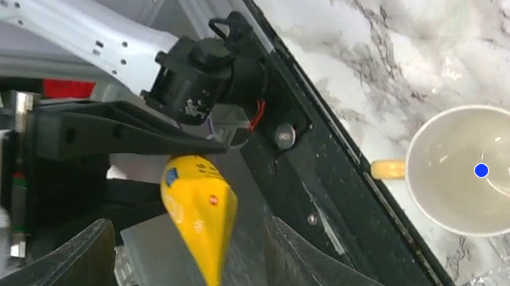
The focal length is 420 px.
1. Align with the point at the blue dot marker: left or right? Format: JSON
{"value": "right"}
